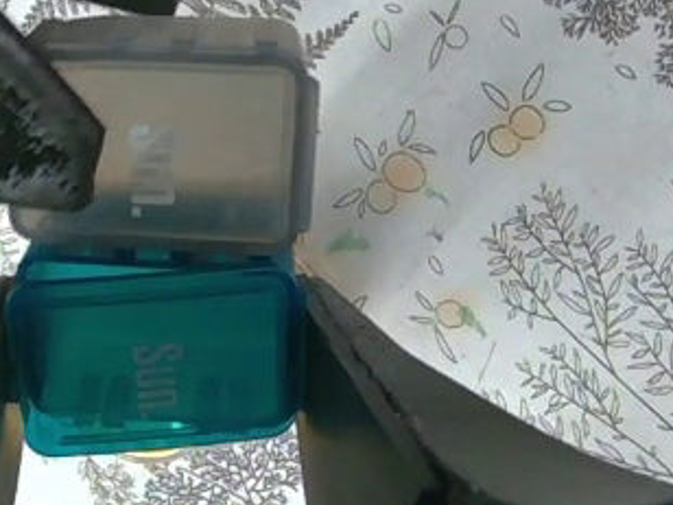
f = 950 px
If I'm looking through this camera, how far away is the teal-and-grey box at 158,398? A rough figure will do. If it isn't there, say can't see it.
5 in

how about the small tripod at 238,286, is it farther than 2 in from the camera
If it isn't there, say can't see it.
can't see it

Tell me the distance from the camera to the surface at 145,490. A rough figure will do.
12 in

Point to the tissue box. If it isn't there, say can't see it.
can't see it

